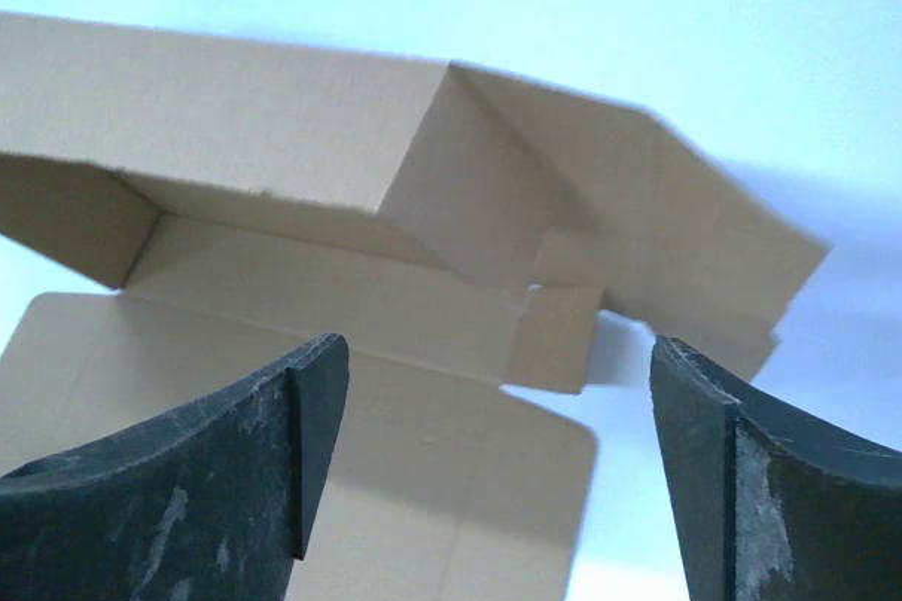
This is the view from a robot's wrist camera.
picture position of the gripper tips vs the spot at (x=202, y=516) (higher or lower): Higher
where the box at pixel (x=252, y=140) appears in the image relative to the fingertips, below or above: Above
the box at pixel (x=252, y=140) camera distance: 19.9 centimeters
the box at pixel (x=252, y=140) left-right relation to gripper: Left
